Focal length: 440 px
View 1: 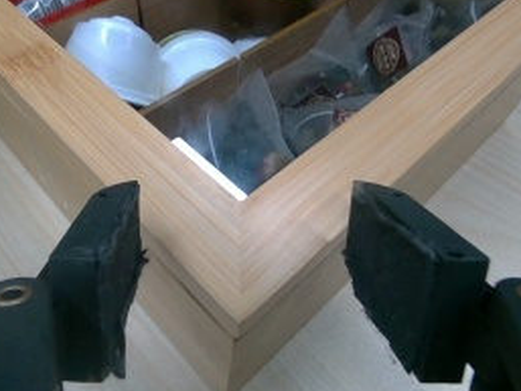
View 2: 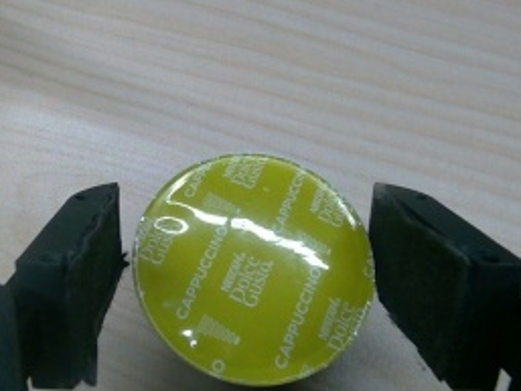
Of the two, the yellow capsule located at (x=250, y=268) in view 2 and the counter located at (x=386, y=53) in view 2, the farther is the counter.
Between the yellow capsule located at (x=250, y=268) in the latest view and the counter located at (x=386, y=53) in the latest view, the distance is 13.2 cm.
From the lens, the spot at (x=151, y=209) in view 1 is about 10.9 cm away.
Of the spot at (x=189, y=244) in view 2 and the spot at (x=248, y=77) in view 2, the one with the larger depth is the spot at (x=248, y=77) in view 2.
